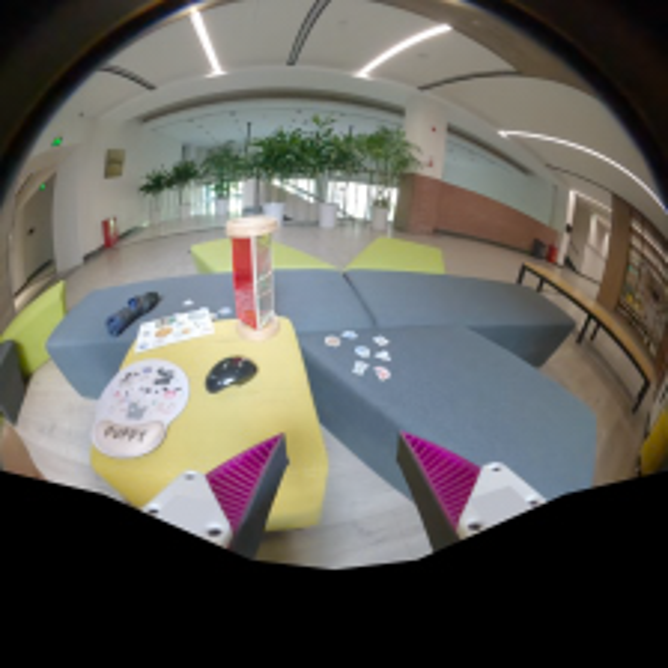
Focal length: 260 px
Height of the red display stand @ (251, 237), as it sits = 25 cm.
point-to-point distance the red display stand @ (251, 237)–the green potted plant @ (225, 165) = 605 cm.
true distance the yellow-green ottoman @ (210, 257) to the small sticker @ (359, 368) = 105 cm.
